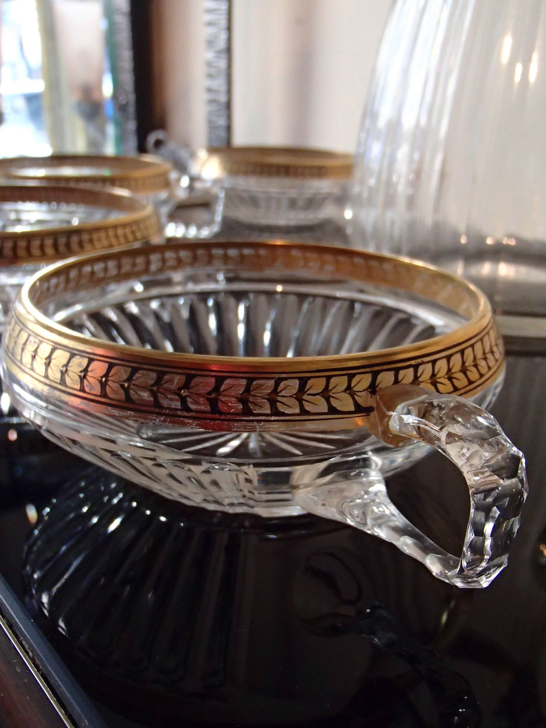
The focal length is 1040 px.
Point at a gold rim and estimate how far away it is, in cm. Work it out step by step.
Location: (274, 162)
Edge pixels: (197, 159), (351, 165)
Size in the image = sqrt((351 - 197)^2 + (165 - 159)^2) = 154 px
Real size: about 9.7 cm
Distance from the camera = focal length * real size / size in the image = 1040 * 9.7 / 154 = 65.5 cm
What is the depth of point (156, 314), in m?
0.493
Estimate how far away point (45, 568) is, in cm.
40.5
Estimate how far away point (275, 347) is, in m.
0.502
